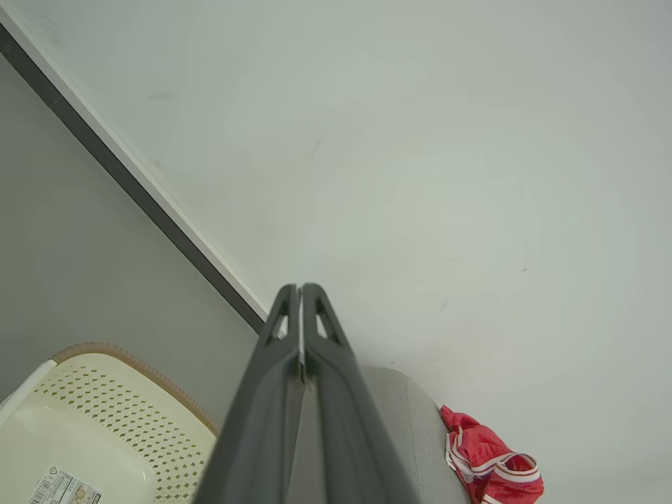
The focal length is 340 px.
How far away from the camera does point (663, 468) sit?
3.512 feet

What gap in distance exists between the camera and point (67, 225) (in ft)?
1.677

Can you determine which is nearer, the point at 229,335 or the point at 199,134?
the point at 199,134

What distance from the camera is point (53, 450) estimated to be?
0.365m

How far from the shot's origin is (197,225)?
2.268 feet

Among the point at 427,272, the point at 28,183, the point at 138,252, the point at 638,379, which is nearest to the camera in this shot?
the point at 28,183

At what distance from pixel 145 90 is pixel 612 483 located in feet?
5.579

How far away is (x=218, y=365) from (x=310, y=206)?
384 millimetres

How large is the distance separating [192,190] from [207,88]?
192 mm

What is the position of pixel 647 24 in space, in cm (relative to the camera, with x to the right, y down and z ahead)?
(41.2, -30.2, 49.0)

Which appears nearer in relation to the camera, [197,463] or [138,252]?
[197,463]

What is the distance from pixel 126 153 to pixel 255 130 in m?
0.257

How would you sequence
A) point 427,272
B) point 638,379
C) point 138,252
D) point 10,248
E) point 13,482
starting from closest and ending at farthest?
point 13,482 → point 10,248 → point 138,252 → point 427,272 → point 638,379

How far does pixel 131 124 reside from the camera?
1.912 ft

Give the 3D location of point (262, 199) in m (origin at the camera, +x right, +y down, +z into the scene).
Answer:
(-0.143, -0.102, 0.654)

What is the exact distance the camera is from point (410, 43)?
514mm

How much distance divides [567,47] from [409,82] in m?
0.213

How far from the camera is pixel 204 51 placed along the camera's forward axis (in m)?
0.521

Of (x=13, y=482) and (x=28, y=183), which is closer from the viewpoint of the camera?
(x=13, y=482)

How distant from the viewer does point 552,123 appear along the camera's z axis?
1.857 feet

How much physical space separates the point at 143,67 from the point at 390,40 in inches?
15.54

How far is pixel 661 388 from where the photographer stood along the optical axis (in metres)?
0.871

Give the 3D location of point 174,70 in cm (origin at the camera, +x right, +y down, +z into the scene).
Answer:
(-26.2, -29.7, 53.5)
